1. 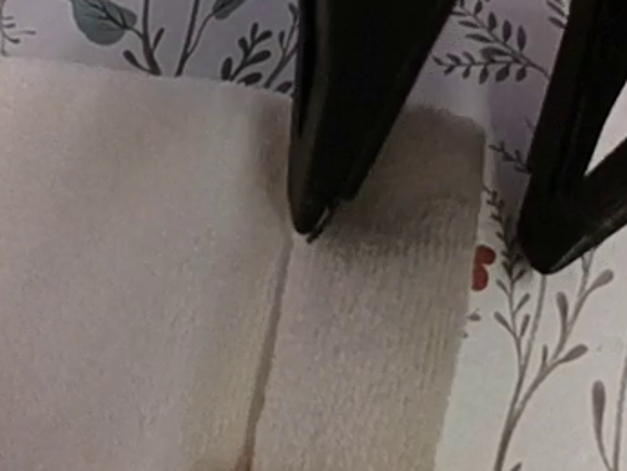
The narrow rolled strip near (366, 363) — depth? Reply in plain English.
The range from the camera to the narrow rolled strip near (366, 363) is 10.5 cm.
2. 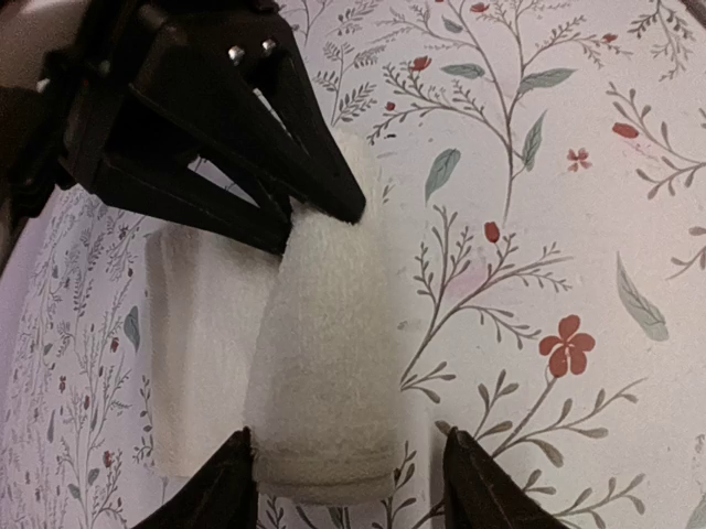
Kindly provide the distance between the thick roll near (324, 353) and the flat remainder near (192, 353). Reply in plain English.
In the real scene, the thick roll near (324, 353) and the flat remainder near (192, 353) are separated by 8.9 cm, point to point.
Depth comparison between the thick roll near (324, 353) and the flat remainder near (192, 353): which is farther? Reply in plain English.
In terms of distance to the camera, between the thick roll near (324, 353) and the flat remainder near (192, 353) the larger belongs to the flat remainder.
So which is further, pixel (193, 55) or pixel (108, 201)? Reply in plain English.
Checking pixel (193, 55) against pixel (108, 201), the farther from the camera turns out to be pixel (108, 201).
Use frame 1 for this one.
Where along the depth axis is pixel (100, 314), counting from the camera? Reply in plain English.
Relative to the camera, pixel (100, 314) sits at a depth of 11.5 cm.
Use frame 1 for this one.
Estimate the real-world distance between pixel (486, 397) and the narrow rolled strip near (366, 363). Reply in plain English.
In the real scene, pixel (486, 397) and the narrow rolled strip near (366, 363) are separated by 2.7 cm, point to point.
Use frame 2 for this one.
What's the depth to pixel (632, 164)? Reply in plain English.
The camera is separated from pixel (632, 164) by 10.8 cm.
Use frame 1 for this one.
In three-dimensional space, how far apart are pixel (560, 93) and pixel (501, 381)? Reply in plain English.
The vector from pixel (560, 93) to pixel (501, 381) has a length of 5.8 cm.
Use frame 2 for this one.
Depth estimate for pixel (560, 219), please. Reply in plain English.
Seen from the camera, pixel (560, 219) lies at a depth of 11.6 cm.
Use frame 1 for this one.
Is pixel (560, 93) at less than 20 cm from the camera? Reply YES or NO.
YES.
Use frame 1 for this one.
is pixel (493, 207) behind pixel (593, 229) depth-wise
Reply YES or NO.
YES.
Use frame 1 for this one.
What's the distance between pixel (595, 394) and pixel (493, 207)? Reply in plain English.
The distance of pixel (595, 394) from pixel (493, 207) is about 4.5 cm.
